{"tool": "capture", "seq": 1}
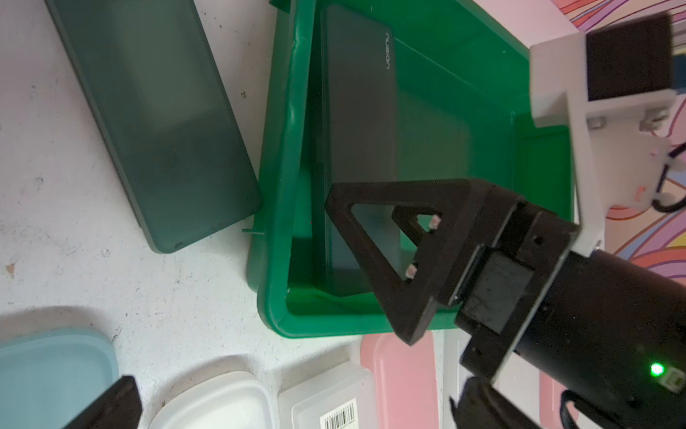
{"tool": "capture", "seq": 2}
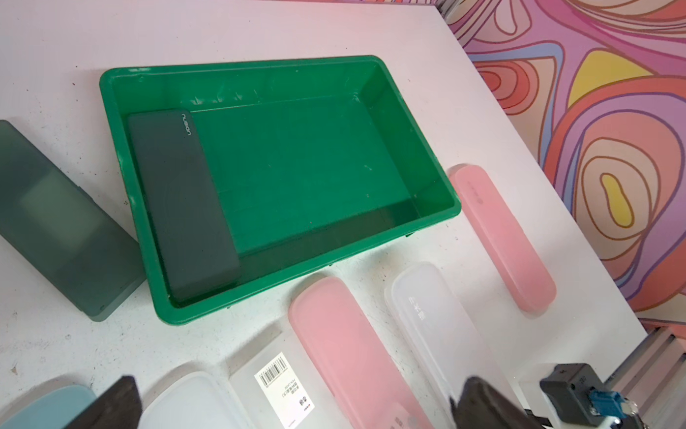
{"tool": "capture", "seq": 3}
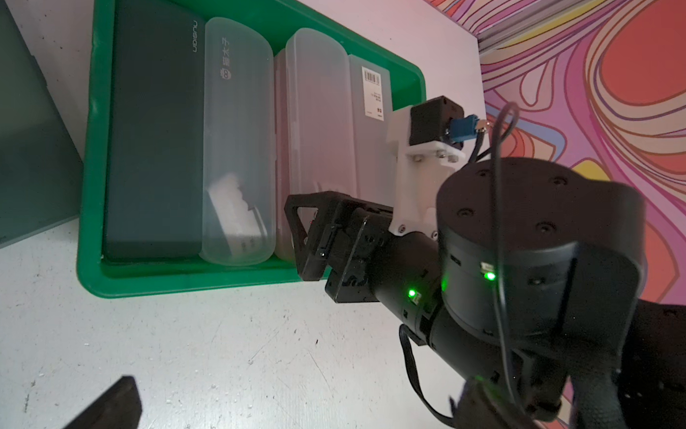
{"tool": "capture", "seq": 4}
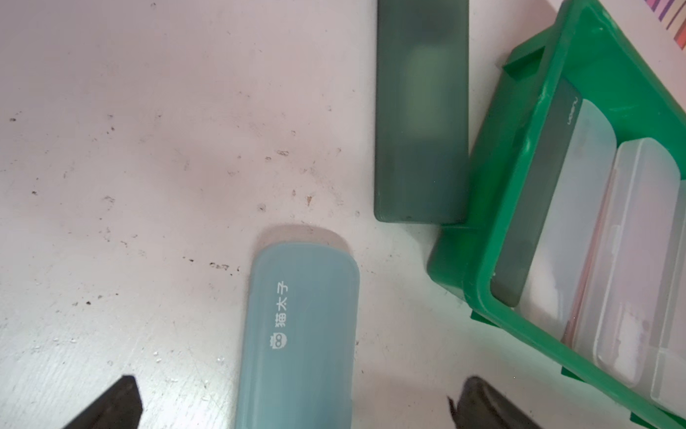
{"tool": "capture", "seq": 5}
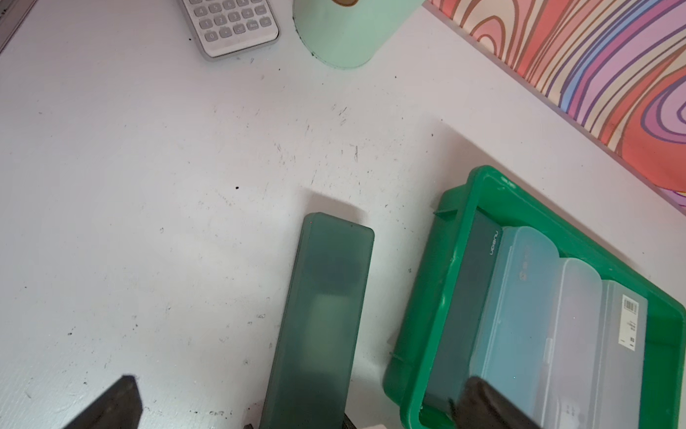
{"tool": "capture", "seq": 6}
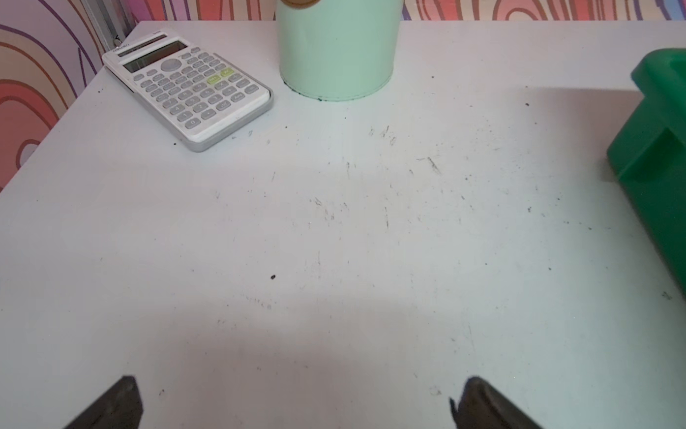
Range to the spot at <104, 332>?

About 6.2 in

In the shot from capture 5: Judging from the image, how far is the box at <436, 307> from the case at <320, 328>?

About 4.2 in

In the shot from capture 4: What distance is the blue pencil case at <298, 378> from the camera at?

About 8.1 in

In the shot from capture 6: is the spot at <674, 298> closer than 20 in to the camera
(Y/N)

Y

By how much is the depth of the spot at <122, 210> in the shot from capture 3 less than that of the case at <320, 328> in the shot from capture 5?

3.4 in

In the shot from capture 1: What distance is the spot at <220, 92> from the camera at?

About 7.2 in

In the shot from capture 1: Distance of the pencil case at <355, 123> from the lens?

About 9.6 in

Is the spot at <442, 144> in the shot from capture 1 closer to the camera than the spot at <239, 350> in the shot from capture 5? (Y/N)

N

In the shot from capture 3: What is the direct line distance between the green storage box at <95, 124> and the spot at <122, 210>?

About 2.3 in

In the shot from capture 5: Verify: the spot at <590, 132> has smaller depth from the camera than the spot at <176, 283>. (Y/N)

N

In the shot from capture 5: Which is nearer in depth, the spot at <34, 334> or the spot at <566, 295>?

The spot at <34, 334>

